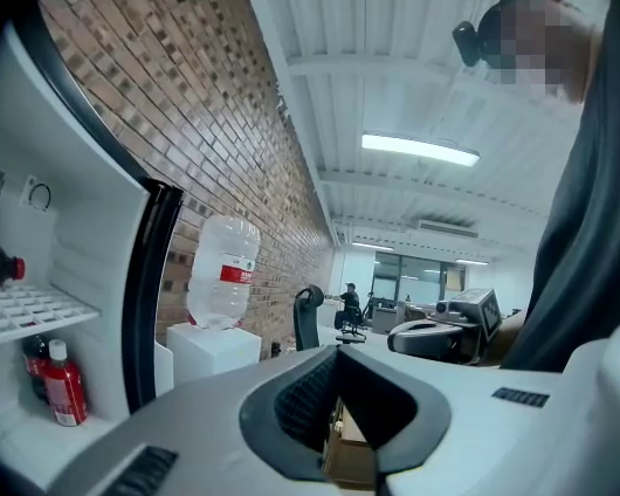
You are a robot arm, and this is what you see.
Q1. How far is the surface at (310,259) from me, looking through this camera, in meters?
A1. Approximately 2.789 m.

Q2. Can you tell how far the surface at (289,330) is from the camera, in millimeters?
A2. Approximately 2216 mm.

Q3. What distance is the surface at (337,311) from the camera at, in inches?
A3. Approximately 142.6 in.

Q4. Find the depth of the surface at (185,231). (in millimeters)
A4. Approximately 706 mm.

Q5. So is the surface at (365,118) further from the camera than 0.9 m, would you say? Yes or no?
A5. Yes.

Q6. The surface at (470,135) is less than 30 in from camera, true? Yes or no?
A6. No.

